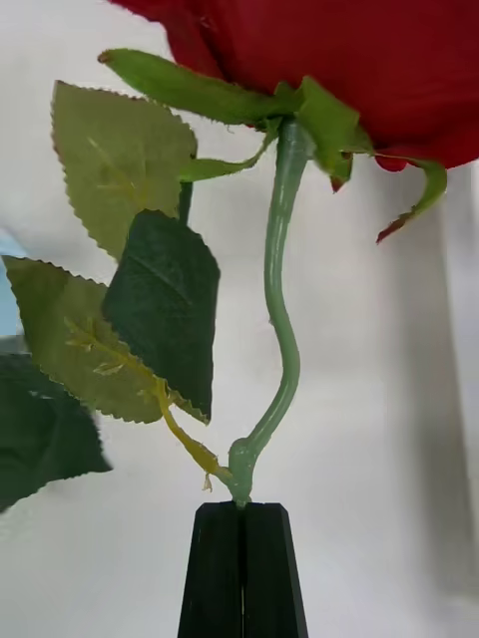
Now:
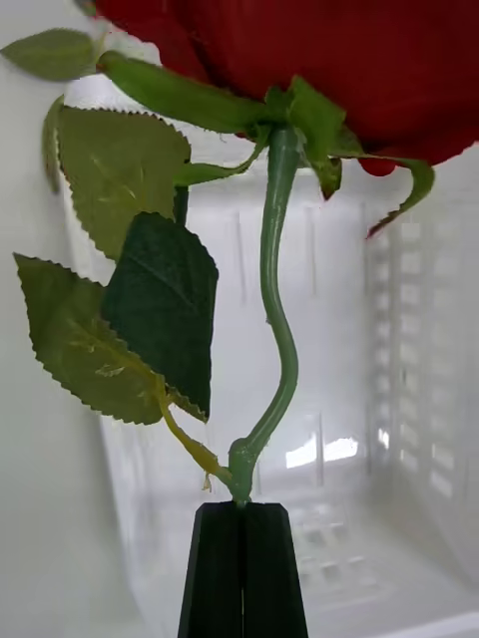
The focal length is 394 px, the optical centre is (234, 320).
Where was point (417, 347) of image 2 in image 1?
out of view
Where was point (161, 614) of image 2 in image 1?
out of view
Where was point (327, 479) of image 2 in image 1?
out of view
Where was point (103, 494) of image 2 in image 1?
[448, 550]
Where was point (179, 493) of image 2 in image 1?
out of view
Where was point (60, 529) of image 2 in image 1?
[386, 597]
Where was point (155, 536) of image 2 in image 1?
out of view
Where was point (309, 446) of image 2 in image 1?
out of view
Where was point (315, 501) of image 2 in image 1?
out of view
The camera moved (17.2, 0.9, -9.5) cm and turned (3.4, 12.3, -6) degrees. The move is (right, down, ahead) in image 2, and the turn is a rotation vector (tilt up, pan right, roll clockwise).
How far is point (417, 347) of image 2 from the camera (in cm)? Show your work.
Match in image 1: out of view, so can't triangulate
Depth by eye ≈ 31.7 cm
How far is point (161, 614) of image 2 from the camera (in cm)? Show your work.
Match in image 1: out of view, so can't triangulate
Depth by eye ≈ 36.1 cm
